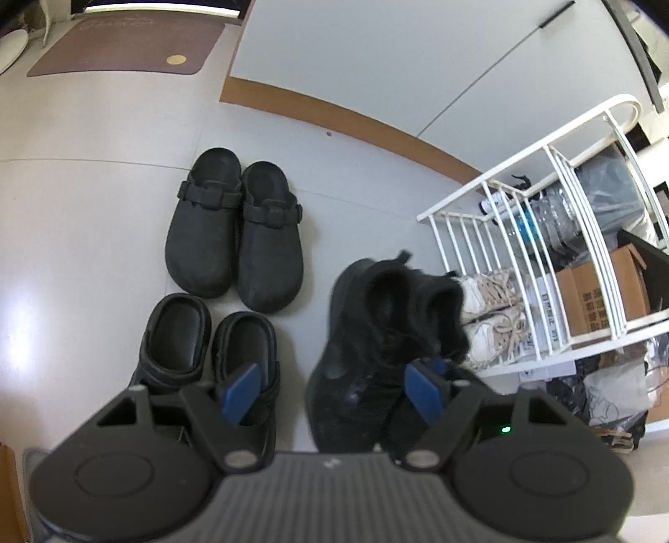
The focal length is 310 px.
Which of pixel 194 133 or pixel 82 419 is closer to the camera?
pixel 82 419

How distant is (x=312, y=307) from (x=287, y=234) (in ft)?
0.45

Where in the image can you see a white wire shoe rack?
(523, 201)

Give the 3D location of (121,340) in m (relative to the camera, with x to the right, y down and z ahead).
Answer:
(-0.314, 0.068, 0.381)

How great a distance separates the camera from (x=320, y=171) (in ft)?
2.11

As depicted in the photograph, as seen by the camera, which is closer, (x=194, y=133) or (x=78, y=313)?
(x=78, y=313)

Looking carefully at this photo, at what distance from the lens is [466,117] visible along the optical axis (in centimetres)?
61.4

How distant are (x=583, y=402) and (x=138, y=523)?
1.16m

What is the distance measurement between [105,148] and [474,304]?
2.673 ft

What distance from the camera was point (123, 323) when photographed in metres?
0.39

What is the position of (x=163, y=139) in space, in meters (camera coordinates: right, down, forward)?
(-0.339, -0.313, 0.498)

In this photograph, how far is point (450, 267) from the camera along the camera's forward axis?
739 mm

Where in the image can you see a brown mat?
(126, 46)

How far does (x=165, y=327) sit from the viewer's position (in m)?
0.38

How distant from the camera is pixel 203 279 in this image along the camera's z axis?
1.375ft

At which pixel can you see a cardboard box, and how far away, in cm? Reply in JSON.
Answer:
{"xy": [598, 293], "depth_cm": 66.8}

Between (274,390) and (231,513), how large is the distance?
357 millimetres

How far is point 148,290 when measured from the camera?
421 mm

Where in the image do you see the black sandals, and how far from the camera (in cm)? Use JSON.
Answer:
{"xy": [175, 338], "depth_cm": 38.2}

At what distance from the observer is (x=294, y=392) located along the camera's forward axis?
18.98 inches

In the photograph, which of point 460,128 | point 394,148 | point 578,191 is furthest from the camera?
point 394,148
